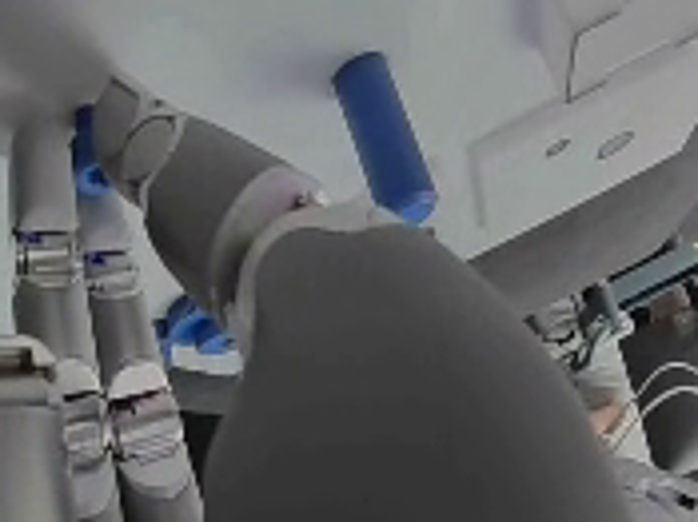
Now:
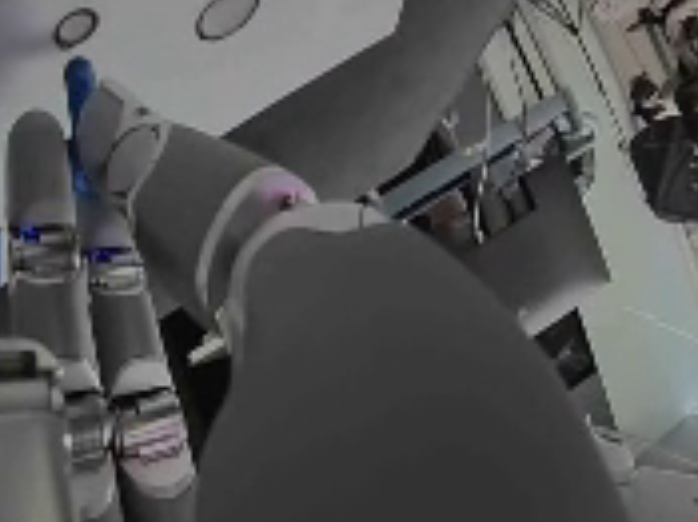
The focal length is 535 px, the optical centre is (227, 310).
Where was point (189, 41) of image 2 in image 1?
[588, 159]
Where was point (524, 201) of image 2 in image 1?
out of view
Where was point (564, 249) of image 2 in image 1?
out of view
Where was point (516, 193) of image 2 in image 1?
out of view
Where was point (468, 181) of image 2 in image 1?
[694, 276]
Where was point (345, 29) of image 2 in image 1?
[653, 153]
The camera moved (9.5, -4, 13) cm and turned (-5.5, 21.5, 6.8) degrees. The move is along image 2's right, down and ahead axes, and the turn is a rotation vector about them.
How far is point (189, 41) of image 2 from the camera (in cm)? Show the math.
Match in image 1: (588, 159)
Lens distortion: too large to triangulate
Depth ≈ 16.4 cm
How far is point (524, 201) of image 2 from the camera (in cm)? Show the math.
Match in image 1: out of view, so can't triangulate
Depth ≈ 135.7 cm
